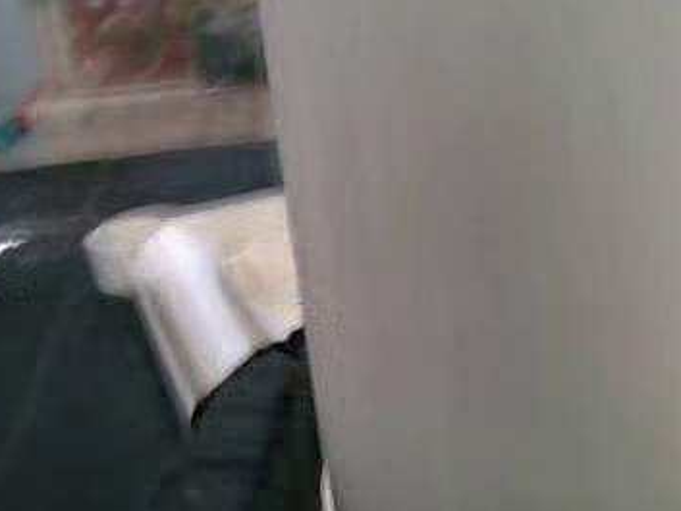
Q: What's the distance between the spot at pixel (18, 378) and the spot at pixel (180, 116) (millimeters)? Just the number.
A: 664
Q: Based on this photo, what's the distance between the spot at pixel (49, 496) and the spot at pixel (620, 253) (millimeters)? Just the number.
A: 336
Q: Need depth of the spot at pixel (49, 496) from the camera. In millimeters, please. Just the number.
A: 341
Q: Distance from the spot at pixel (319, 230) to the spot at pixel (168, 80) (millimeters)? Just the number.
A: 1045
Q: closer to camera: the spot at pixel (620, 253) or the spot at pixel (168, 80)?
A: spot at pixel (620, 253)
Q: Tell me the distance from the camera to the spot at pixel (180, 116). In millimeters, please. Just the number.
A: 1044
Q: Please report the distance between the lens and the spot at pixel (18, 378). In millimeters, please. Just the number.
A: 429
